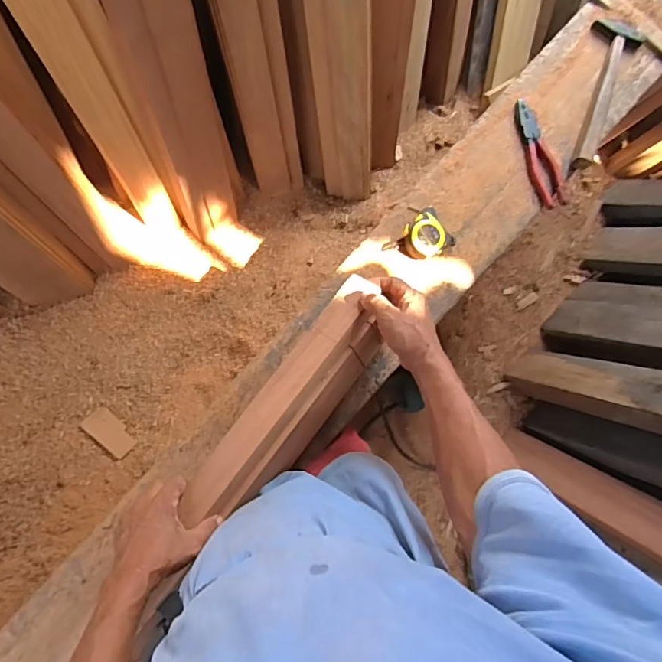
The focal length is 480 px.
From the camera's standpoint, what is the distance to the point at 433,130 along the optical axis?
127.1 centimetres

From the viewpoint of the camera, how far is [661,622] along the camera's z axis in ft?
0.796

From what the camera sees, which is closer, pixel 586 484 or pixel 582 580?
pixel 582 580

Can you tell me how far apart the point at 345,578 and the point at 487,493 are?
0.482 feet

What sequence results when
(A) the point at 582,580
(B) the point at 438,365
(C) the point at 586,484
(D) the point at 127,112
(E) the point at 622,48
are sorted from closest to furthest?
(A) the point at 582,580
(B) the point at 438,365
(D) the point at 127,112
(E) the point at 622,48
(C) the point at 586,484

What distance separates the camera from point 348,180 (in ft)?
3.543

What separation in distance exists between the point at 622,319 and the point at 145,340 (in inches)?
42.98

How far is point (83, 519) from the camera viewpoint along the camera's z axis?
32.18 inches

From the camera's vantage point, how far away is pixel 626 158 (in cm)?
135.2

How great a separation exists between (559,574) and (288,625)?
17.9cm

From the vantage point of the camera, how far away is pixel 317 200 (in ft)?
3.580

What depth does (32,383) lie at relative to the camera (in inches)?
33.71

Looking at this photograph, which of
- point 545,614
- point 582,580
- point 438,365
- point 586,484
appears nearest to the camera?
point 545,614

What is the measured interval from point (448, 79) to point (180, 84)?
0.810 m

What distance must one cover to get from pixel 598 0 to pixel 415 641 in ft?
3.346

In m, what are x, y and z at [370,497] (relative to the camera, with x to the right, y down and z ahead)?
(0.045, 0.201, 0.582)

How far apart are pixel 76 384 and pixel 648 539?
4.132ft

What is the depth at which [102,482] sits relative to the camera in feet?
2.746

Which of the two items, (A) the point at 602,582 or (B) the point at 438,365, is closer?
(A) the point at 602,582

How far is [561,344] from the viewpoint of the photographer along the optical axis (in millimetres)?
1352

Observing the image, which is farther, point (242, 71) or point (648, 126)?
point (648, 126)

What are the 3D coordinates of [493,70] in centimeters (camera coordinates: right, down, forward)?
(41.3, -67.2, 124.4)

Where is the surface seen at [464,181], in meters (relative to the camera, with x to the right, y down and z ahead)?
(0.219, -0.248, 0.799)
